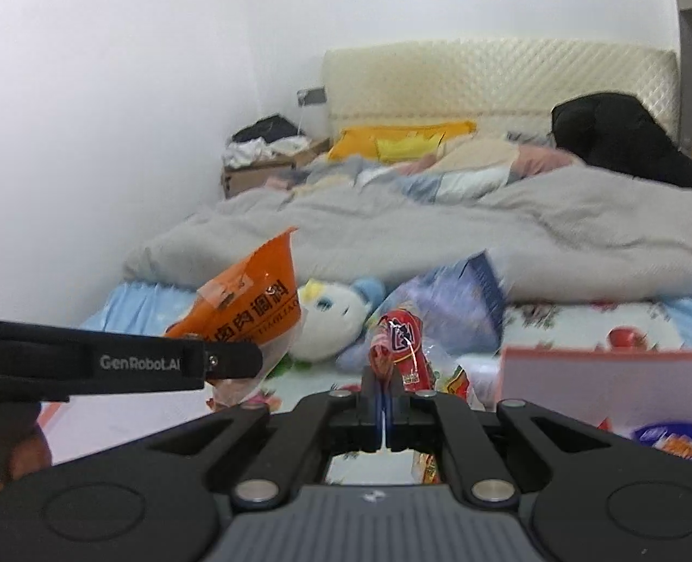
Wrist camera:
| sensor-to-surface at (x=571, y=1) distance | 1356 mm |
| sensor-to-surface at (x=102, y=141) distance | 1210 mm |
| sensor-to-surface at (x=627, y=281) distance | 565 mm |
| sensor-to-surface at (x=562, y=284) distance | 601 mm |
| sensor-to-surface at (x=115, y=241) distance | 1337 mm |
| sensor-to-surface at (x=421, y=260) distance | 666 mm |
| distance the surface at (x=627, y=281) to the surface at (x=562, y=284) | 122 mm |
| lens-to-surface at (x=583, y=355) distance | 364 mm |
